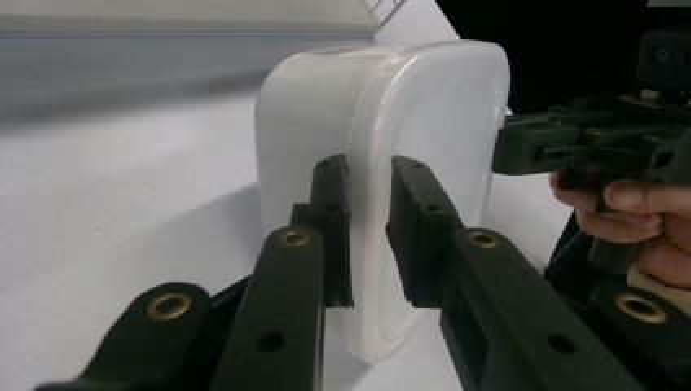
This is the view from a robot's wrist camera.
camera to the white plastic container at pixel [383, 163] distance pls
Give it in centimeters. Answer in a sentence.
I'd say 11.5cm.

Based on this photo, what's the distance between the point at [356, 140] and the white plastic container at pixel [383, 163]? Give it in centimeters. Answer in a sentence.
It's about 1.2cm.

Which sits in front relative to the camera, the point at [494, 263] or the point at [101, 142]? Answer in a sentence.
I'd say the point at [494, 263].

